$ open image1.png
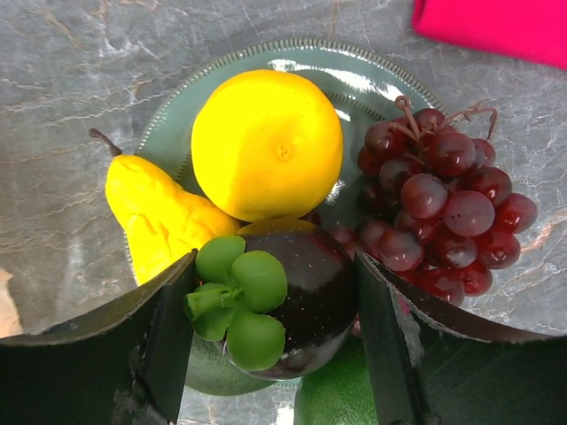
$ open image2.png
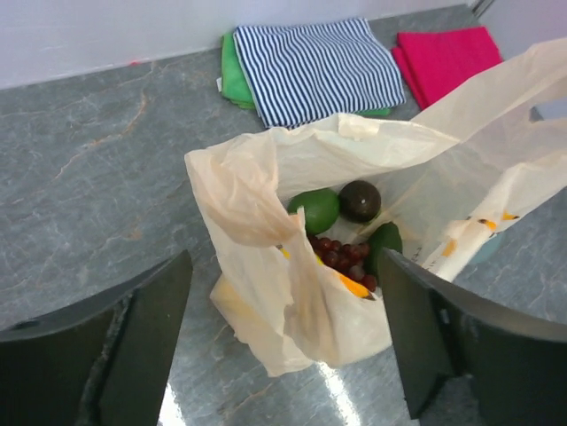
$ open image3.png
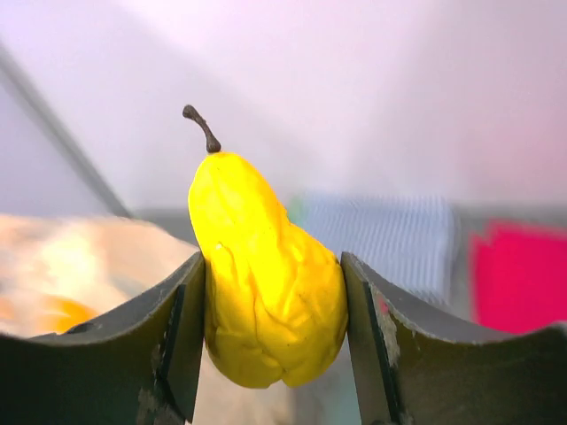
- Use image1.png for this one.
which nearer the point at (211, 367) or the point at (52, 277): the point at (211, 367)
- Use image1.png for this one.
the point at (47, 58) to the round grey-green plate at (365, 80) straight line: 19.2 centimeters
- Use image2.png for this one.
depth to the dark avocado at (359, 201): 43.3 centimeters
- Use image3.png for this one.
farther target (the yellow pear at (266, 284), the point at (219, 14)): the point at (219, 14)
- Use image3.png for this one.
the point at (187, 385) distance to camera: 10.5 centimeters
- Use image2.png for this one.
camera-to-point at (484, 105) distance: 27.4 centimeters
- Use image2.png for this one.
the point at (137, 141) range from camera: 50.8 centimeters
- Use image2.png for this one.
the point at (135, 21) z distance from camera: 48.6 centimeters
